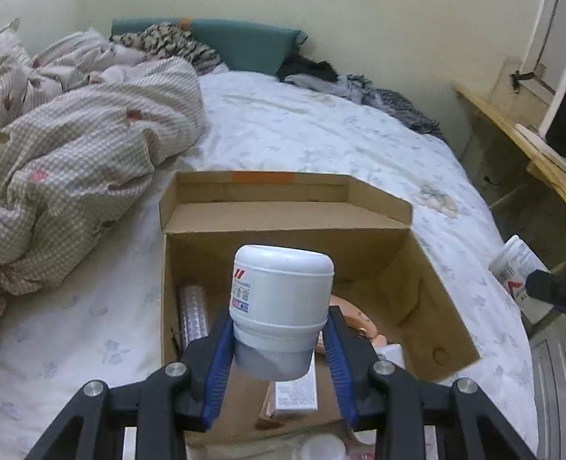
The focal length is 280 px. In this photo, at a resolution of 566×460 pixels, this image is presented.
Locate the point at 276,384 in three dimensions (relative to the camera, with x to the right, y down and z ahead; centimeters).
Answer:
(-0.4, 10.0, 16.6)

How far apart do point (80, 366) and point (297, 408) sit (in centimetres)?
24.0

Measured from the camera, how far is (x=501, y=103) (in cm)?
83.7

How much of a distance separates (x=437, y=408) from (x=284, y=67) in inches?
43.59

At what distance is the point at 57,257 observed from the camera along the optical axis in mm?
251

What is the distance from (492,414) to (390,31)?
46.31 inches

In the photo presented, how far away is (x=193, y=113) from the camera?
0.509m

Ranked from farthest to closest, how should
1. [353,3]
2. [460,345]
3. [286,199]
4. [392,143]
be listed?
[353,3], [392,143], [286,199], [460,345]

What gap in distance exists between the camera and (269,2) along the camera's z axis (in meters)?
0.853

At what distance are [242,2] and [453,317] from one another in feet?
4.037

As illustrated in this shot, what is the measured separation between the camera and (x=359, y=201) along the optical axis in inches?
17.85

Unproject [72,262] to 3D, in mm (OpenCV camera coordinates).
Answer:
(-252, 36, 272)

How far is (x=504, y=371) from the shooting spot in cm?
29.3

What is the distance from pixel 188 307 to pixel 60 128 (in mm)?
261

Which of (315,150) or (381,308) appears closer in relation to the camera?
(381,308)

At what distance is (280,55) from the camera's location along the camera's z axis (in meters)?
0.942

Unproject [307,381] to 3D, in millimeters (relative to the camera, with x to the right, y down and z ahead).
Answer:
(16, 100, 169)

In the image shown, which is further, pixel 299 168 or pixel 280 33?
pixel 280 33

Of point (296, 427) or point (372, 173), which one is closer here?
point (296, 427)

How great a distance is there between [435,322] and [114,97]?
0.511m

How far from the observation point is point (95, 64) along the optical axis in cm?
51.9

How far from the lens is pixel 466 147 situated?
103.7cm

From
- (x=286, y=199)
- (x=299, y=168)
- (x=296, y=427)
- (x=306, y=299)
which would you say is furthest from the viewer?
(x=299, y=168)
